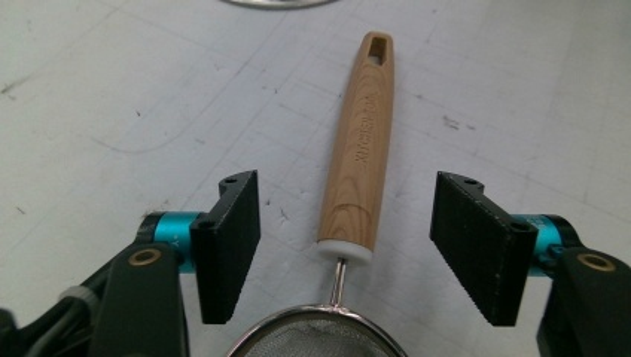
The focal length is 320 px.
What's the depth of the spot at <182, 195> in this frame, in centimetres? about 14.3 centimetres
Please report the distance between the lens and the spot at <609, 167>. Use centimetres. about 14.6 centimetres
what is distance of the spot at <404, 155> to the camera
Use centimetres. about 15.0 centimetres
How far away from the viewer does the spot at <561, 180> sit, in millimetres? about 143 millimetres
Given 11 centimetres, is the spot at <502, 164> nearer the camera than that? no
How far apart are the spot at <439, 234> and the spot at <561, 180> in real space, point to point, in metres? about 0.086 metres
